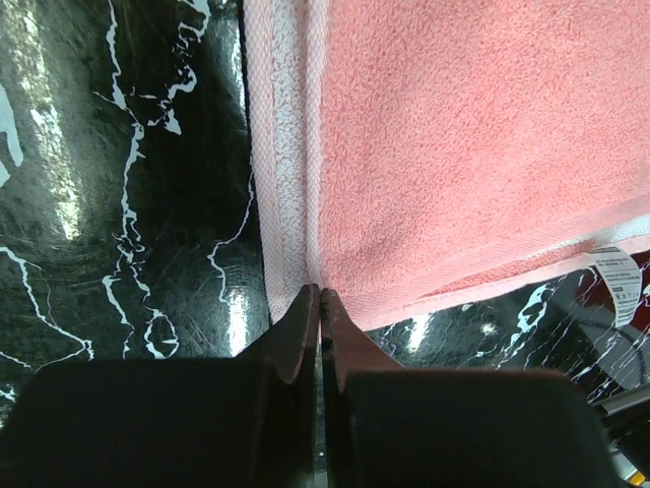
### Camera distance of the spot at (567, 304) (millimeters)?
260 millimeters

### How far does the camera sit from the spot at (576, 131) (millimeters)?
158 millimeters

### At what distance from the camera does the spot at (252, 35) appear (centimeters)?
10.1 centimeters

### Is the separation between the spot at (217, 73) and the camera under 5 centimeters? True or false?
false

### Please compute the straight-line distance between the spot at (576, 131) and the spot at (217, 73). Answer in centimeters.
14.0 centimeters

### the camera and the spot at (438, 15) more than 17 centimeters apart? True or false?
false

